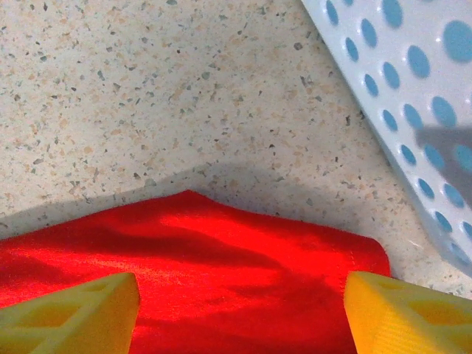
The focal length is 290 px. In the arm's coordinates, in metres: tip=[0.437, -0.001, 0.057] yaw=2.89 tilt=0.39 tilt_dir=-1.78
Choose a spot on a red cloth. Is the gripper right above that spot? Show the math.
Red cloth: pixel (233, 280)
Spot straight below the gripper: (242, 253)
Offset right in the image: about -0.004 m
Offset up in the image: about -0.012 m
Image right, in the arm's axes = (cos(yaw), sin(yaw)) = (cos(2.89), sin(2.89)) = (-0.969, 0.249)
Image up, in the arm's axes = (-sin(yaw), cos(yaw)) = (-0.249, -0.969)
Move = offset right * image right + offset up * image up = -0.004 * (-0.969, 0.249) + (-0.012) * (-0.249, -0.969) = (0.007, 0.011) m
New position = tip + move = (0.437, -0.001) + (0.007, 0.011) = (0.444, 0.010) m
Length of the move = sqrt(0.007^2 + 0.011^2) = 0.013 m
Lined up (within 0.02 m)? 0.013 < 0.02, so yes
